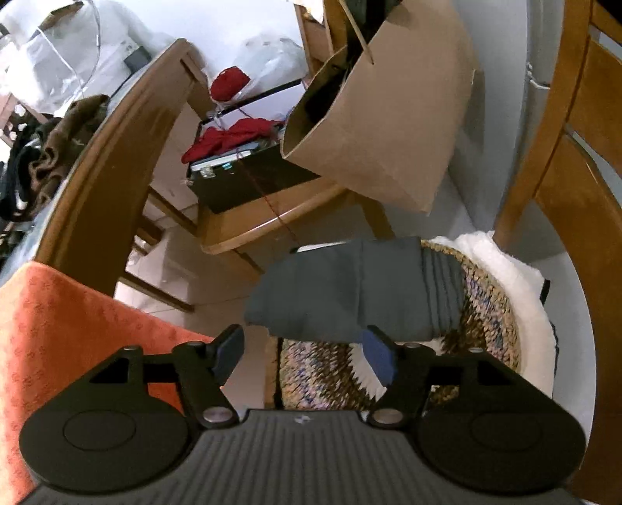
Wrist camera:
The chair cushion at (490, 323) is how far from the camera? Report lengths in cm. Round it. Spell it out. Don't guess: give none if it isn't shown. thirty-three centimetres
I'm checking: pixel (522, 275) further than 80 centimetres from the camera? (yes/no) no
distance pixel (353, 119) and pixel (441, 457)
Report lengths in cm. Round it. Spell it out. thirty-two centimetres
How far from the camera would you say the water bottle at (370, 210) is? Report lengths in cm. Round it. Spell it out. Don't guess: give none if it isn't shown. none
